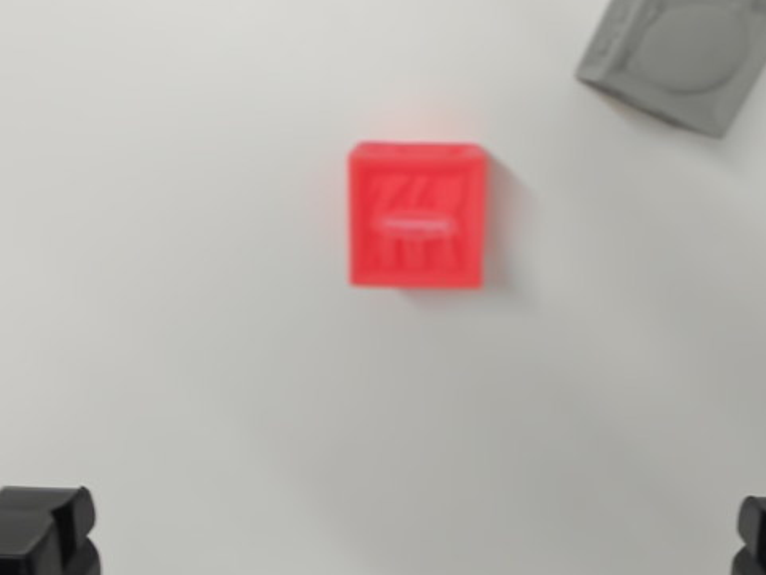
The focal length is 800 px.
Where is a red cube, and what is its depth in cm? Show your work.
Position in the image: (414, 195)
Endpoints: (351, 215), (483, 215)
Apparent size = 483 − 351 = 132 px
True size ≈ 5.2 cm
Depth = focal length × true size ÷ apparent size = 800 × 5.2 ÷ 132 = 31.5 cm
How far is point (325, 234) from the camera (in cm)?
37.1
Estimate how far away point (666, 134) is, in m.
0.360
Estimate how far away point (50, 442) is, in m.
0.397
